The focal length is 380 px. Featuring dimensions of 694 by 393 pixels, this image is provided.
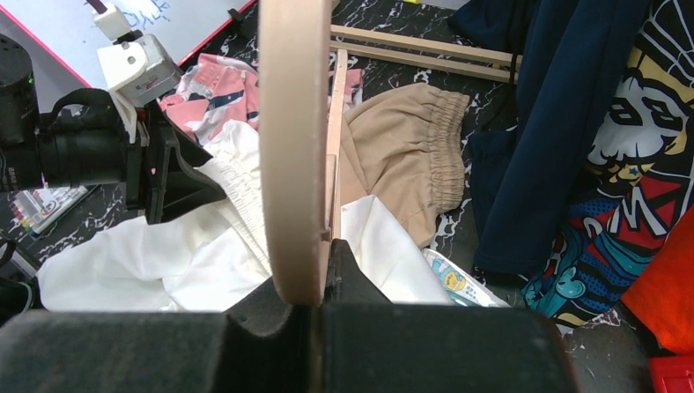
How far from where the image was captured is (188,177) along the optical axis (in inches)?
14.00

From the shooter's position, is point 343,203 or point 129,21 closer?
point 343,203

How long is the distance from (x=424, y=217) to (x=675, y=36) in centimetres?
27.1

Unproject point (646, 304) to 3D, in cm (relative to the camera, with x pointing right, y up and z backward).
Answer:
(27.2, -9.8, -34.4)

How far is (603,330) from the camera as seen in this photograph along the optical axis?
36.7 cm

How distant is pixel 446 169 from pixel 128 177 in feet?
1.083

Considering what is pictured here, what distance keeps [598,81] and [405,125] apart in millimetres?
263

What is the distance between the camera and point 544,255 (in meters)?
0.357

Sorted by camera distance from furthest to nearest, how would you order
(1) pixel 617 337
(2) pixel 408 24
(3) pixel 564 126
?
1. (2) pixel 408 24
2. (1) pixel 617 337
3. (3) pixel 564 126

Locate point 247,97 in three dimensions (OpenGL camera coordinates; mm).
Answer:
(-146, 144, -557)

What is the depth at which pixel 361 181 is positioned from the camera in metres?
0.464

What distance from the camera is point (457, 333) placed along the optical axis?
1.27 inches

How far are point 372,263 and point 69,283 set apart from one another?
15.42 inches

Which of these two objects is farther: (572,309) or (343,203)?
(343,203)

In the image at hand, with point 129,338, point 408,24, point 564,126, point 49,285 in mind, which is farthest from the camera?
point 408,24

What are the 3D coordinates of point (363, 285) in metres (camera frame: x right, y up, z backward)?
(0.004, -0.022, -0.094)

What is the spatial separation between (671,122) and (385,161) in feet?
0.923

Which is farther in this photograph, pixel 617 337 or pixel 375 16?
pixel 375 16

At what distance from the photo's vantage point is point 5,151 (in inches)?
10.36

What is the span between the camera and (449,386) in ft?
0.097

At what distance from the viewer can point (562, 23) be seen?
0.923 feet

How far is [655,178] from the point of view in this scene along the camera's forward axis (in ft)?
0.770

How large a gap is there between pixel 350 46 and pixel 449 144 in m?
0.271
